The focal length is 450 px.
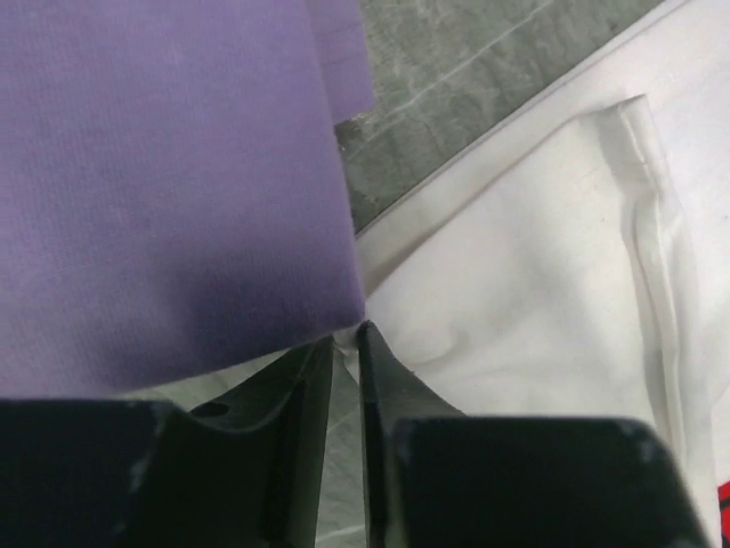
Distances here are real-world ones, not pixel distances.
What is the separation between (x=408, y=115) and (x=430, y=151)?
1.4 cm

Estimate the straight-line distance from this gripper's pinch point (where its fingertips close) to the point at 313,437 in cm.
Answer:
5.7

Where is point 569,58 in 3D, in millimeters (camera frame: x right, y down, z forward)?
(67, -71, 144)

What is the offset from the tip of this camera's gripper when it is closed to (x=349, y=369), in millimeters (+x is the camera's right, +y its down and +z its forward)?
(1, 18, 22)

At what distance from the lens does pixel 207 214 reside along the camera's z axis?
70 mm

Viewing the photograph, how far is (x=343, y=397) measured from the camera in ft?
0.577

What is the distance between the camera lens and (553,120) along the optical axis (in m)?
0.151

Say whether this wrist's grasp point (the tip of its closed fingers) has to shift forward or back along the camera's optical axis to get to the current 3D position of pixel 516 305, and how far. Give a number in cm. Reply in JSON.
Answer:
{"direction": "forward", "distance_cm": 2.3}

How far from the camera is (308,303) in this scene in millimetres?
79

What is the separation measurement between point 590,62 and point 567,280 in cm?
7.6

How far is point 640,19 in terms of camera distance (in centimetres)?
14.3

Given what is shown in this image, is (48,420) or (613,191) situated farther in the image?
(613,191)

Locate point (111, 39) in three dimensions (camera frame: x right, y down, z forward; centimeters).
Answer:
(-3.6, -3.4, 6.3)

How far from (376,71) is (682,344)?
0.540 feet

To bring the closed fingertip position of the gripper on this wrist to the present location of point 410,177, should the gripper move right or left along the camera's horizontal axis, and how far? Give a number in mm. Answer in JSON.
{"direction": "right", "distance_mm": 22}

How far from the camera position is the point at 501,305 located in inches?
6.76

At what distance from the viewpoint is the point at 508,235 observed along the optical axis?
0.534ft

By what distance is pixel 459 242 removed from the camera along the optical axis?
16.1 centimetres

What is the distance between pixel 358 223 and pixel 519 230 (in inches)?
2.33

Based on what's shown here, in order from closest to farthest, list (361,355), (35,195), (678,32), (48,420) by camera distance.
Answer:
(48,420) → (35,195) → (361,355) → (678,32)

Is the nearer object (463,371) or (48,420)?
(48,420)

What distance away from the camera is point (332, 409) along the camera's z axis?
0.581 ft

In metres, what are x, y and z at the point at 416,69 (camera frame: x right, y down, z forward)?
(0.017, -0.065, 0.140)

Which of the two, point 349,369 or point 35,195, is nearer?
point 35,195

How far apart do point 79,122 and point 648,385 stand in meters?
0.219

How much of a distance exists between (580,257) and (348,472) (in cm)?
12.8

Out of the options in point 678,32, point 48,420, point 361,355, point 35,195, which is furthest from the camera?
point 678,32
